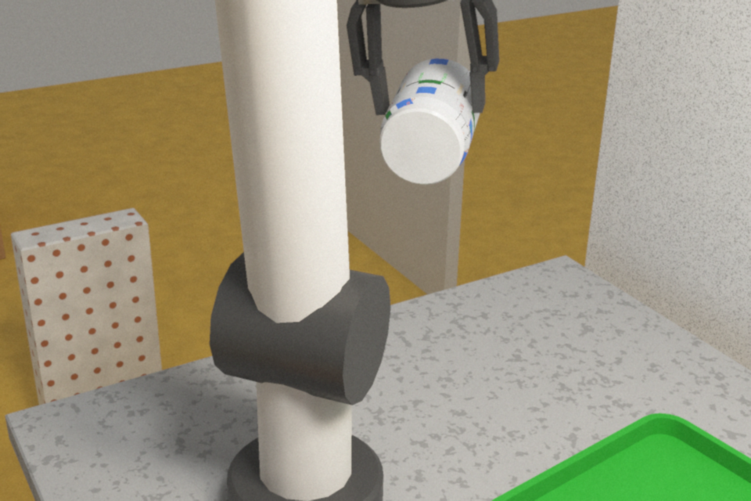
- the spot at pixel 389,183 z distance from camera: 3.08 m
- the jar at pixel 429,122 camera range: 0.89 m
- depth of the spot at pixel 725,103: 1.01 m
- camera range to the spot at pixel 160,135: 4.19 m
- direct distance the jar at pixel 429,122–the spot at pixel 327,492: 0.33 m
